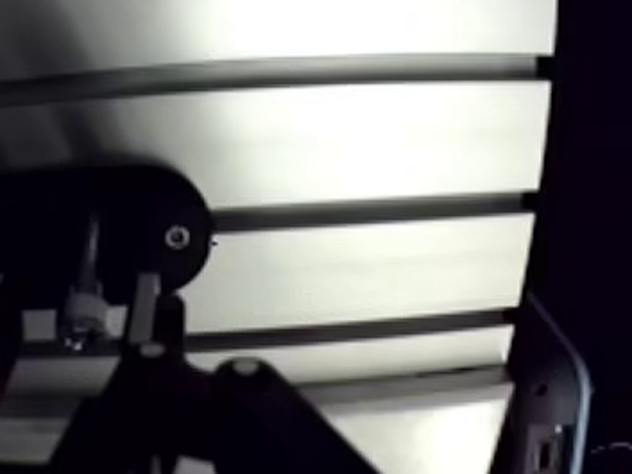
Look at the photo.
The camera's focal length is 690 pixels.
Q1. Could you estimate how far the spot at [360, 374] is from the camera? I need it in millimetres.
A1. 270 mm

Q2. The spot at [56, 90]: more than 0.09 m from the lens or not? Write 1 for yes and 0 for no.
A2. 1

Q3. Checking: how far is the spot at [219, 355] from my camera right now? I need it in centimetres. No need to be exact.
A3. 26 cm

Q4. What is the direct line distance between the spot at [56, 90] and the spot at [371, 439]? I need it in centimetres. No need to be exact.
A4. 18 cm

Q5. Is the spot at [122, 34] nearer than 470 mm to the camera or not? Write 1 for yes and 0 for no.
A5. 1

